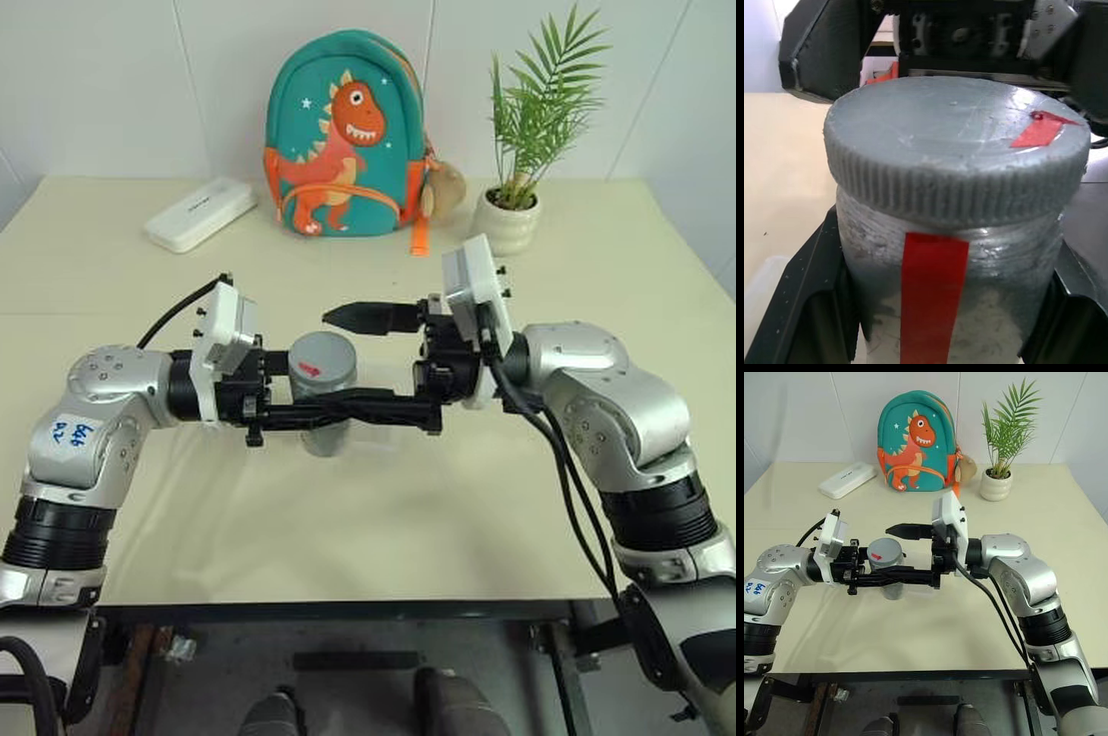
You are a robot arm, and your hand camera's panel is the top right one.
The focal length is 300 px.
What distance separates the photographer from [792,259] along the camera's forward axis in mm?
63

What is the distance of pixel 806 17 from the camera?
6.8cm

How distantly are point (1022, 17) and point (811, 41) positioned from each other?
0.071m

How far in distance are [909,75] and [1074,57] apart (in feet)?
0.182

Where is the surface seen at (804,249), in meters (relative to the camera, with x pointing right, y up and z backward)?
(-0.027, -0.015, -0.065)

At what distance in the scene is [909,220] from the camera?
53mm

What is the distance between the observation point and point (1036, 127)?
6.0 cm

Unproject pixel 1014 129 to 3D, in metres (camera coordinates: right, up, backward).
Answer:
(0.017, 0.010, -0.059)

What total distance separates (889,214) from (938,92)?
0.031 metres

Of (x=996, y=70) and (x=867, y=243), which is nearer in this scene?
(x=867, y=243)

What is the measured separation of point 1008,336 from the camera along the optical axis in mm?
62

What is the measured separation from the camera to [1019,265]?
0.184ft

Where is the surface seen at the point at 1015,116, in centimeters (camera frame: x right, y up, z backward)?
(1.8, 1.3, -6.2)

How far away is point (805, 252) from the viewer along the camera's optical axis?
0.211ft

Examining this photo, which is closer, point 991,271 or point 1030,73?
point 991,271

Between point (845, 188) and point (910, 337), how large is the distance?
33mm

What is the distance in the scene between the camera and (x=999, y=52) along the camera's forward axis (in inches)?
4.20

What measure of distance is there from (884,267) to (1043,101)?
4.9 cm

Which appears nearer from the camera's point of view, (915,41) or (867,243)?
(867,243)

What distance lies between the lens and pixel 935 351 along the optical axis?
0.061 m
